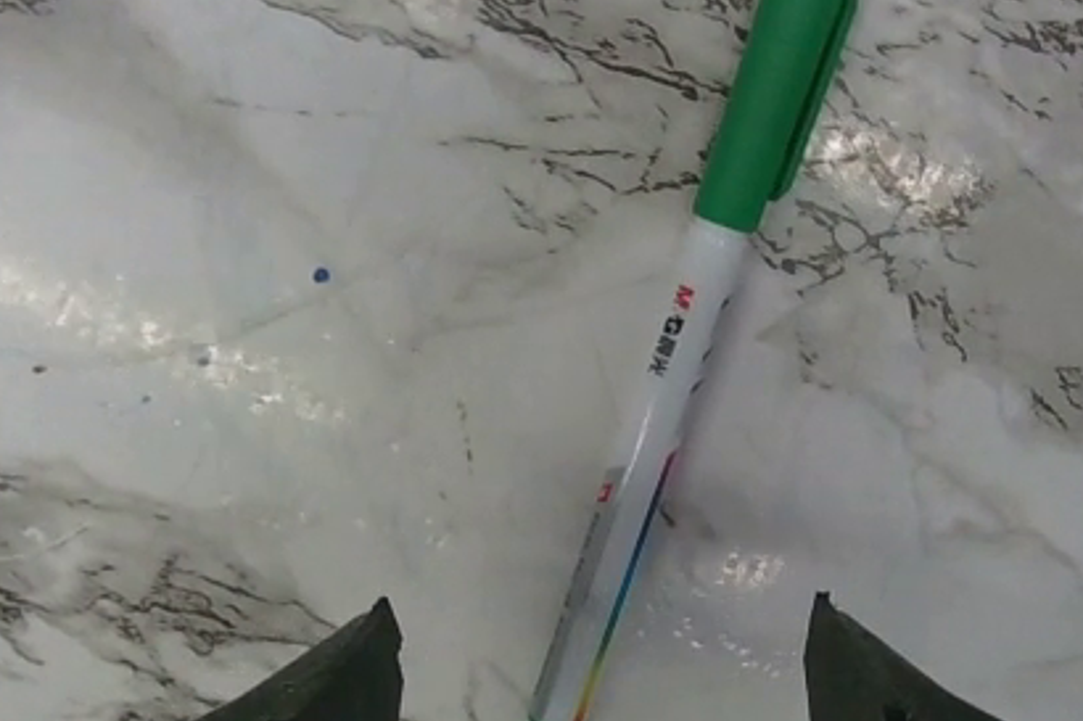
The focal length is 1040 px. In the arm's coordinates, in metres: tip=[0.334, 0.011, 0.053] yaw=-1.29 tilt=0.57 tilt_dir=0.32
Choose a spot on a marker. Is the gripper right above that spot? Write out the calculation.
Marker: at (804, 14)
Where the gripper would land: (613, 542)
Error right in the picture ≈ 0.029 m
Error up in the picture ≈ 0.085 m
Picture right, in the arm's axes = (cos(yaw), sin(yaw)) = (cos(-1.29), sin(-1.29)) = (0.277, -0.961)
Picture up, in the arm's axes = (-sin(yaw), cos(yaw)) = (0.961, 0.277)
Move = error right * picture right + error up * picture up = 0.029 * (0.277, -0.961) + 0.085 * (0.961, 0.277) = (0.090, -0.004) m
Target = tip + move = (0.334, 0.011) + (0.090, -0.004) = (0.424, 0.007) m
Length of the move = sqrt(0.090^2 + (-0.004)^2) = 0.090 m
Lined up (within 0.02 m)? 0.090 >= 0.02, so no
